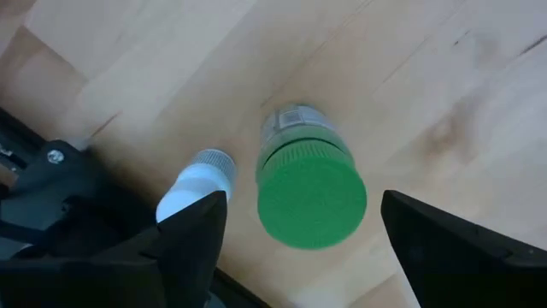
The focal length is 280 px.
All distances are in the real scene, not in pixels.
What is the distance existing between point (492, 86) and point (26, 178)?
31.7 cm

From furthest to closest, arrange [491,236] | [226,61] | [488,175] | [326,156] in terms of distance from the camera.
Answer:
[488,175], [226,61], [326,156], [491,236]

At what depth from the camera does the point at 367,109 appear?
7.65 inches

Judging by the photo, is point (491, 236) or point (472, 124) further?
point (472, 124)

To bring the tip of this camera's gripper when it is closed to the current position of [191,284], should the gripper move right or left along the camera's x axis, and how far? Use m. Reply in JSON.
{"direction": "left", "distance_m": 0.033}

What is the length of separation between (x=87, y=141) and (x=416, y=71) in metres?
0.233

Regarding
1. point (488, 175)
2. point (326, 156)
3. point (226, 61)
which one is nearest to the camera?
point (326, 156)

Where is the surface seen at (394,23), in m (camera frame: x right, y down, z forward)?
(0.075, -0.084, 0.174)

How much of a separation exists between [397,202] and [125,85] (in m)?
0.177

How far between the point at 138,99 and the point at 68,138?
0.059 m

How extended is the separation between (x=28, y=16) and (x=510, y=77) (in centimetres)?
31.3

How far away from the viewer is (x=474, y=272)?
0.199ft

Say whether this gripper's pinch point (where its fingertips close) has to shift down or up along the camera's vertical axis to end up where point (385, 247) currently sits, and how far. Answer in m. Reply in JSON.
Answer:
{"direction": "down", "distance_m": 0.061}

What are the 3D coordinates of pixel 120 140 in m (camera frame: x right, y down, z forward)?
(-0.110, -0.011, 0.195)

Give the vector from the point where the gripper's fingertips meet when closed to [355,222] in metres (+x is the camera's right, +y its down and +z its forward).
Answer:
(0.023, 0.009, 0.006)

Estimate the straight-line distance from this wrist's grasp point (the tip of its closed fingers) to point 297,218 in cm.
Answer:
0.8

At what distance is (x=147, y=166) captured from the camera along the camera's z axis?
203mm

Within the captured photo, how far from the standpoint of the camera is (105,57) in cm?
17.4

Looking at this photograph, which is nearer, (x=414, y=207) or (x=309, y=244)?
(x=414, y=207)

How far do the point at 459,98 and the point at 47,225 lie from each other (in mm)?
292

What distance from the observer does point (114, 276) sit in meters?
0.043

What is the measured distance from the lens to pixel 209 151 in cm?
19.8

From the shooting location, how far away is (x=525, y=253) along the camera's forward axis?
0.061 meters

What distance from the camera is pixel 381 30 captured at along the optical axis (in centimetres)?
17.5

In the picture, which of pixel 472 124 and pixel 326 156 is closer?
pixel 326 156

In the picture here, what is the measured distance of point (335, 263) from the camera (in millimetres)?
246

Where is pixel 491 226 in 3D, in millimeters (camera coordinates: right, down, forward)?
(186, 60, 237)
